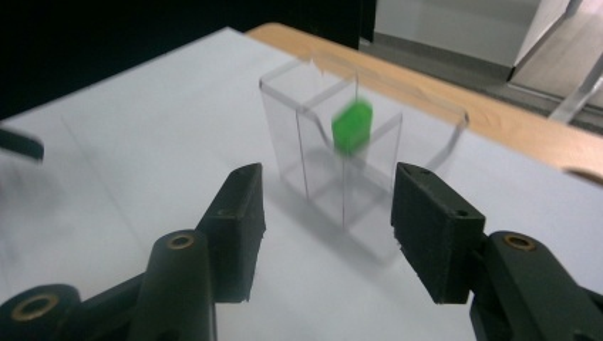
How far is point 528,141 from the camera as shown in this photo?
0.32 metres

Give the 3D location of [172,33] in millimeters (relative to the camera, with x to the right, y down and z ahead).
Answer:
(-386, -412, 926)

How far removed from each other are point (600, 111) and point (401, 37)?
3.015ft

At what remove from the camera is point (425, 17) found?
150.8 centimetres

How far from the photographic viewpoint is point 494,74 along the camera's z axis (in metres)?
1.42

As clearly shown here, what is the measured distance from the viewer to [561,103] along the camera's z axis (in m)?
1.25

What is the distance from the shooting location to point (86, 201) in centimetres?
29.5

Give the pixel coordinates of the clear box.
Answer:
(313, 151)

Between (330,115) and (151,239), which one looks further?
(151,239)

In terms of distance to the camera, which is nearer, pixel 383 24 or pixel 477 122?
pixel 477 122

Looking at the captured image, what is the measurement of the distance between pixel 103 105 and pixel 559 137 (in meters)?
0.54

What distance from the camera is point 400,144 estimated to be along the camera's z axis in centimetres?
22.8

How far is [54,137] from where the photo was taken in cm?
36.9

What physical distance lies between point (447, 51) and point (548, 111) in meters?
0.52

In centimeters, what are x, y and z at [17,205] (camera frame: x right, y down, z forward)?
(-27.6, 3.4, 29.9)

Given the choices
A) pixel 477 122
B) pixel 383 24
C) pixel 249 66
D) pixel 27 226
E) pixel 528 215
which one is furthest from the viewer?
pixel 383 24

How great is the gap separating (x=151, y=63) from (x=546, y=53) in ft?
6.00

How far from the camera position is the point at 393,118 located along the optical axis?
21.2 centimetres
